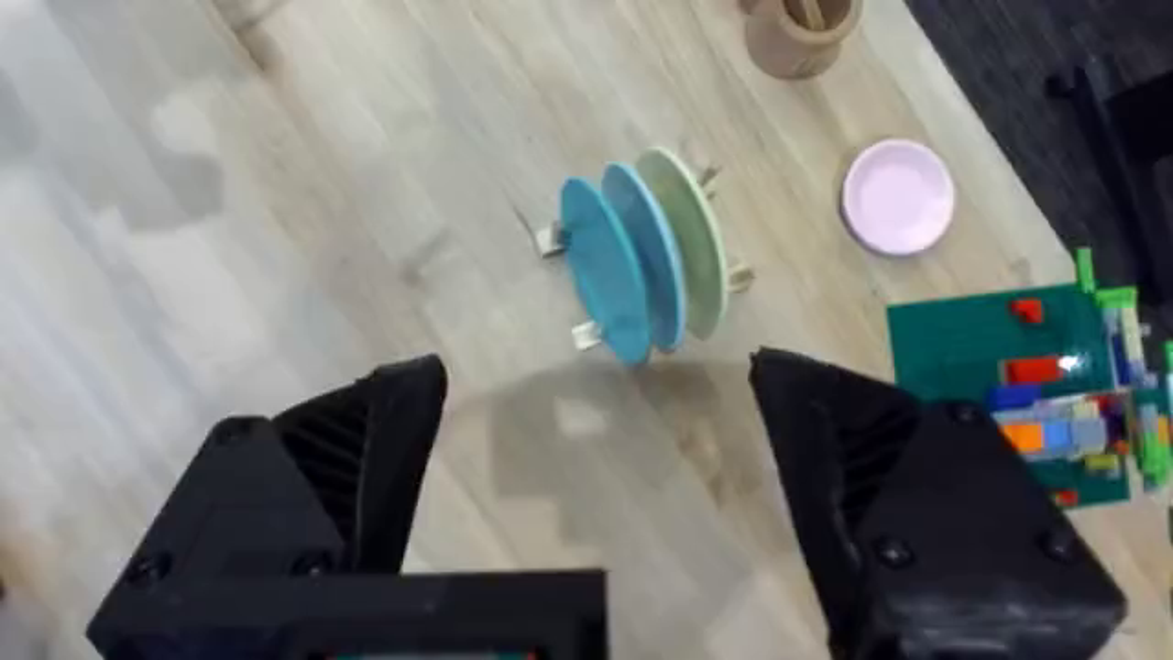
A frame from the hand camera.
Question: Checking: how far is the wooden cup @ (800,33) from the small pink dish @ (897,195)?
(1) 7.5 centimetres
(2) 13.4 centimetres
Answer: (2)

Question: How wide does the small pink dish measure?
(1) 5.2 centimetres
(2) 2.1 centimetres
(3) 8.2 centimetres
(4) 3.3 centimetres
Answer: (3)

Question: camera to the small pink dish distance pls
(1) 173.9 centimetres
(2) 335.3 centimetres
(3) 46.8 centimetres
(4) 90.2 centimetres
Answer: (3)

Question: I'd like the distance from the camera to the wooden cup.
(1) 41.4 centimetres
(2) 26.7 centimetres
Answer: (1)

